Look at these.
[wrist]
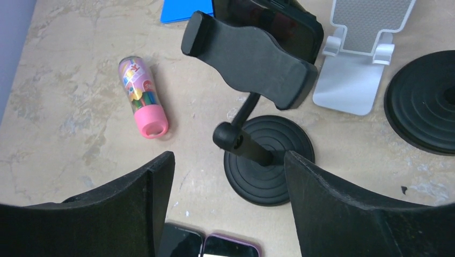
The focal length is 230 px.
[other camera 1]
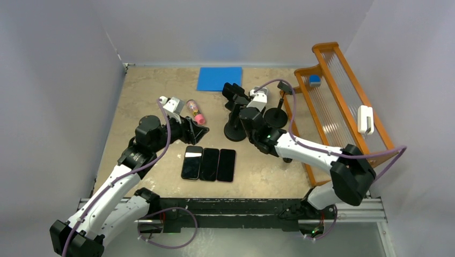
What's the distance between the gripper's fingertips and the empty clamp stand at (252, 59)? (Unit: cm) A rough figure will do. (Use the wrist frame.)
Distance from the claw tips to the empty clamp stand at (252, 59) is estimated at 6 cm.
